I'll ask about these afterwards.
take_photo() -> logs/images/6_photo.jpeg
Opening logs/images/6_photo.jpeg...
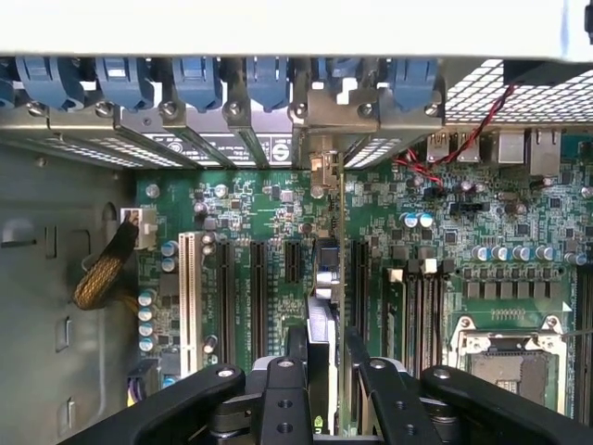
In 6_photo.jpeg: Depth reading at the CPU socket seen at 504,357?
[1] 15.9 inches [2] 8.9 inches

[2] 8.9 inches

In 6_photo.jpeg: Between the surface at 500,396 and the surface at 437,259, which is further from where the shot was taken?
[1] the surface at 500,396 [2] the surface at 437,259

[2] the surface at 437,259

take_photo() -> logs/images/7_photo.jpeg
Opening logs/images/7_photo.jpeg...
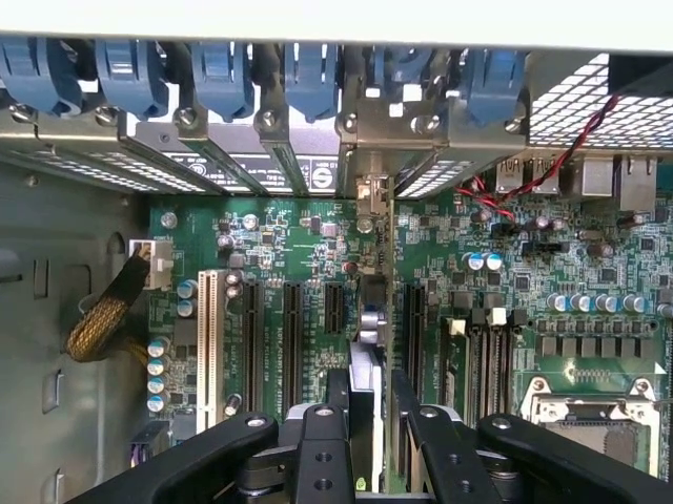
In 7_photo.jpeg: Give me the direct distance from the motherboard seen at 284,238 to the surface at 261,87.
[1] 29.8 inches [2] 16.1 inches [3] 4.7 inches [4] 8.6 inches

[3] 4.7 inches

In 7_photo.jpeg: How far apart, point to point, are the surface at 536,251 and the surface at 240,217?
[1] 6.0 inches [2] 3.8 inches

[1] 6.0 inches

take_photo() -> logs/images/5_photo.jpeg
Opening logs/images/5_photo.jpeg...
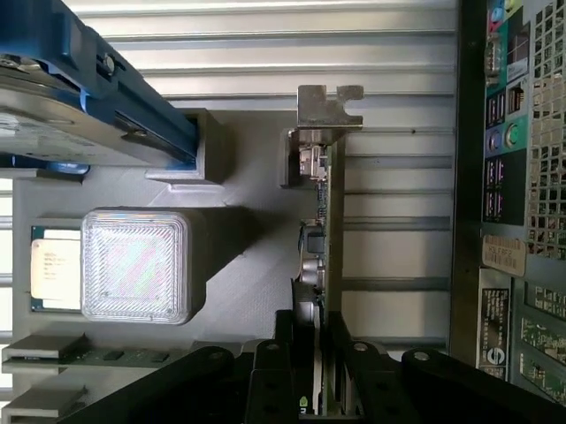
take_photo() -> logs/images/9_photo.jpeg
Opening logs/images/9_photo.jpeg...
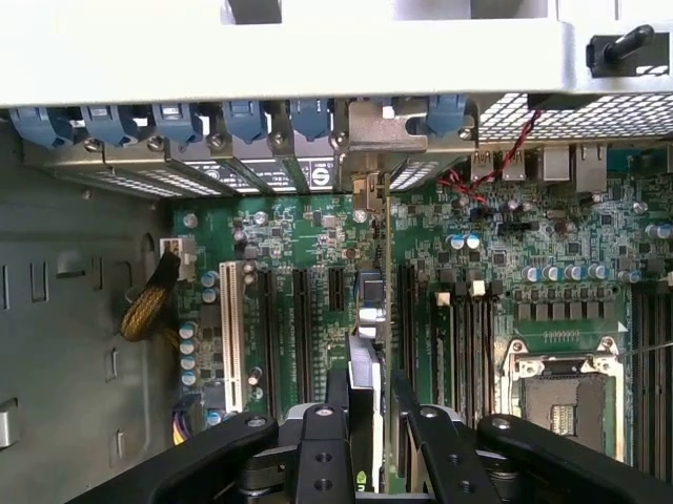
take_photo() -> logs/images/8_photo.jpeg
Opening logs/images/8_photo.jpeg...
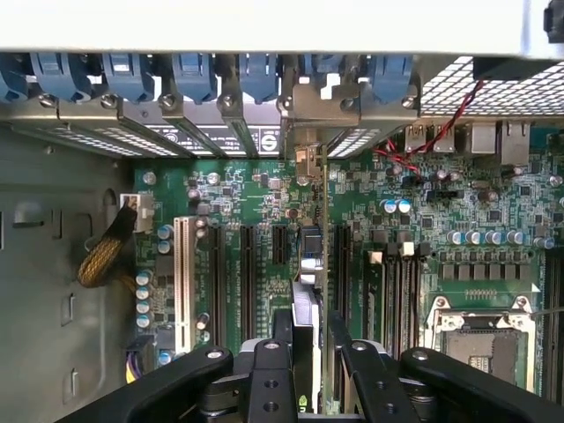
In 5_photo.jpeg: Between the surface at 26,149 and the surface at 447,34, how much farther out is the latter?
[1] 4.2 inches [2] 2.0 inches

[2] 2.0 inches

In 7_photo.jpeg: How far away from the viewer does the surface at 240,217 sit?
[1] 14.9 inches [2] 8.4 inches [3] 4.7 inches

[2] 8.4 inches

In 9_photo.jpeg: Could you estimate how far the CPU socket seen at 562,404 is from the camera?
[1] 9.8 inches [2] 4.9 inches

[1] 9.8 inches

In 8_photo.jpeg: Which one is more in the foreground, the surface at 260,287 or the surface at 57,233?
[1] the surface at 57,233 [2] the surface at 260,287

[1] the surface at 57,233

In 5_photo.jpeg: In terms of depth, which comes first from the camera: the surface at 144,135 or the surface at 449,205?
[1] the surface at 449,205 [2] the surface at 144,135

[2] the surface at 144,135

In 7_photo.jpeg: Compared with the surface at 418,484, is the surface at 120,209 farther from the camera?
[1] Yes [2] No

[1] Yes

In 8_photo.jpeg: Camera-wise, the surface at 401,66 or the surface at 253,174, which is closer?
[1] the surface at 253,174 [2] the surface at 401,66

[2] the surface at 401,66

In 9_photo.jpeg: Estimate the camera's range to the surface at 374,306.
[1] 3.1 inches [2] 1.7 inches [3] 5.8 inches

[3] 5.8 inches

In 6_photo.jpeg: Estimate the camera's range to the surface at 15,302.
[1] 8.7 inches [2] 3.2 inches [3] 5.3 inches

[3] 5.3 inches

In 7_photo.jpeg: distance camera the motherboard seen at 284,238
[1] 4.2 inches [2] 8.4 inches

[2] 8.4 inches

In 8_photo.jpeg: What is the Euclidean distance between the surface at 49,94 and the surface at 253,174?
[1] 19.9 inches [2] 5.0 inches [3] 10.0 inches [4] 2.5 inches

[2] 5.0 inches

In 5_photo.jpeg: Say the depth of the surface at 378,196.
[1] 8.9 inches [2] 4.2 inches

[1] 8.9 inches

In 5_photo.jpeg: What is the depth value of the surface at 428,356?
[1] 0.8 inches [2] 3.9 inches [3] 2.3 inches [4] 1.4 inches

[2] 3.9 inches

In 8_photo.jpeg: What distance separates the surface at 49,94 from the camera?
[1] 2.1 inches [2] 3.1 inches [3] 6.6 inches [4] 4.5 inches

[4] 4.5 inches

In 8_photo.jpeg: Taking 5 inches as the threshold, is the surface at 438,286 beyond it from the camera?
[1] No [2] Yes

[2] Yes

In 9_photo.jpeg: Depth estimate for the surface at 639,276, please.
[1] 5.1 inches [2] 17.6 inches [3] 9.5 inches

[3] 9.5 inches

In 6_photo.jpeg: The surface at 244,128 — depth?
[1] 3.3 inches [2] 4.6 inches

[2] 4.6 inches

